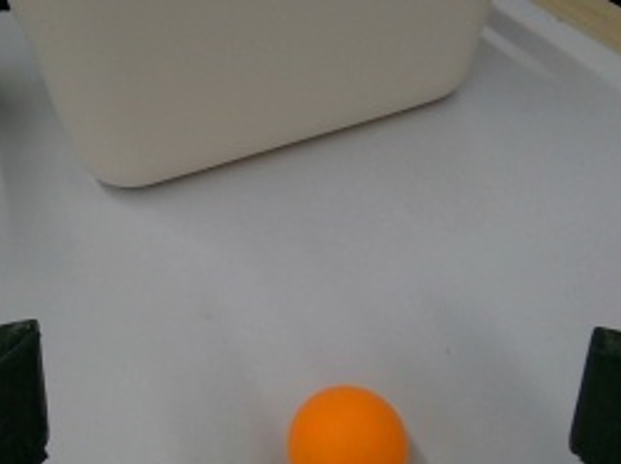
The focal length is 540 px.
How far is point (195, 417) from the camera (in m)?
0.21
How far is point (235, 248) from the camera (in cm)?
27.0
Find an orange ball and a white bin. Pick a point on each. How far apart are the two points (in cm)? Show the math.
Orange ball: at (347, 442), depth ≈ 16.8 cm
White bin: at (193, 83), depth ≈ 25.2 cm
Gap across the image ≈ 15.6 cm
Depth gap = 25.2 − 16.8 = 8.4 cm
Straight-line distance = √(gap across the image² + depth gap²) = √(15.6² + 8.4²) = 17.7 cm
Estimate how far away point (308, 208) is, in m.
0.28
